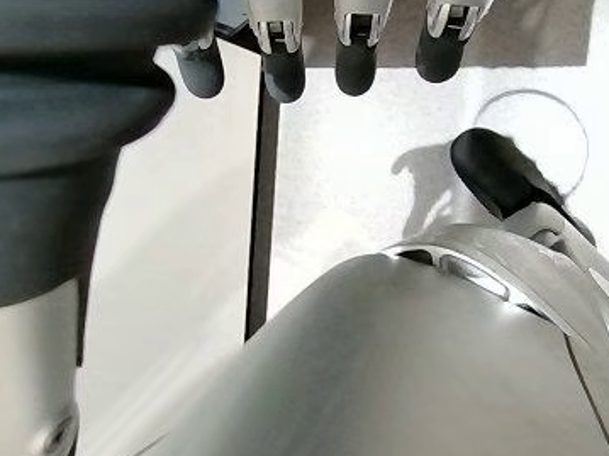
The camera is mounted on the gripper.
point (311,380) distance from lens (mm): 96
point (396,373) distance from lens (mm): 99
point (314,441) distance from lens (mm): 83
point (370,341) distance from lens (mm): 107
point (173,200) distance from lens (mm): 573
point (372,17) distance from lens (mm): 160
